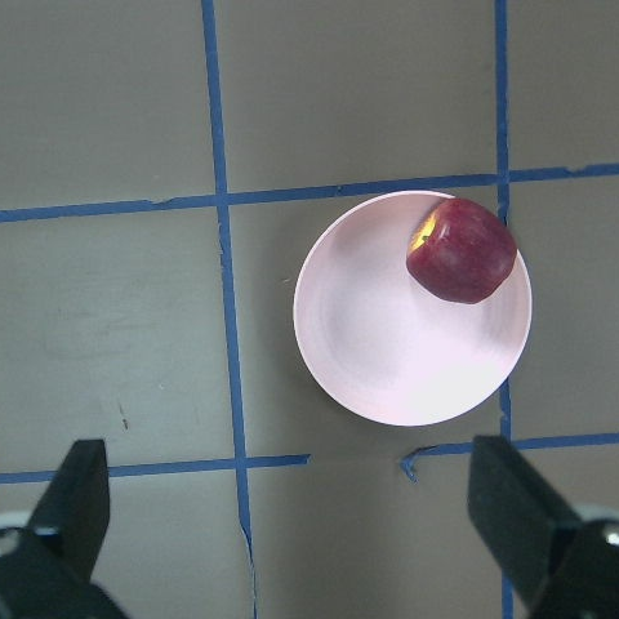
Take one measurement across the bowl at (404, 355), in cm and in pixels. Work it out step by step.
Physical span ≈ 19.7 cm
Edge pixels: (320, 236), (499, 386)
Apparent span = sqrt((499 - 320)^2 + (386 - 236)^2) = 234 px
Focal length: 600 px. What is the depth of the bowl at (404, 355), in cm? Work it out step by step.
Distance from the camera = focal length * physical span / apparent span = 600 * 19.7 / 234 = 50.5 cm
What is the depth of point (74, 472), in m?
0.125
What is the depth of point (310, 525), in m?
0.555
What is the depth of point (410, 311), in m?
0.522
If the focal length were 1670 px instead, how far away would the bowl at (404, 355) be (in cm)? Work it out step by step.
Distance from the camera = focal length * physical span / apparent span = 1670 * 19.7 / 234 = 140.6 cm
